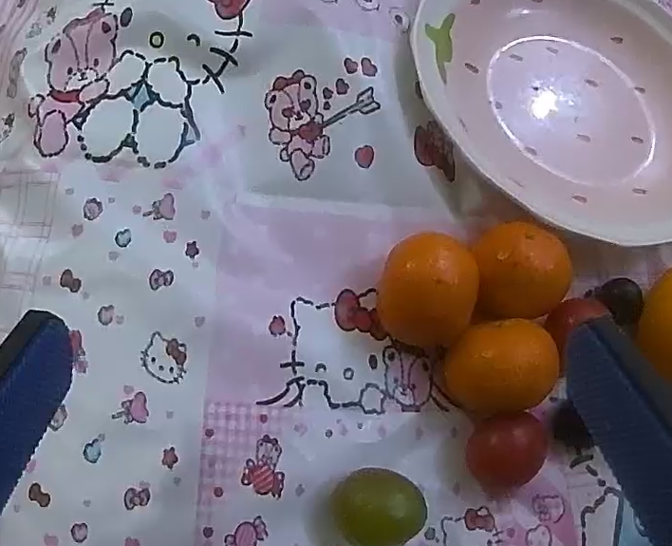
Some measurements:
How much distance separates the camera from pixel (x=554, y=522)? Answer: 20.9 centimeters.
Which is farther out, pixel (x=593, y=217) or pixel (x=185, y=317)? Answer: Pixel (x=593, y=217).
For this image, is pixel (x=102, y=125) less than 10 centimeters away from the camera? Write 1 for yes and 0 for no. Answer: 0
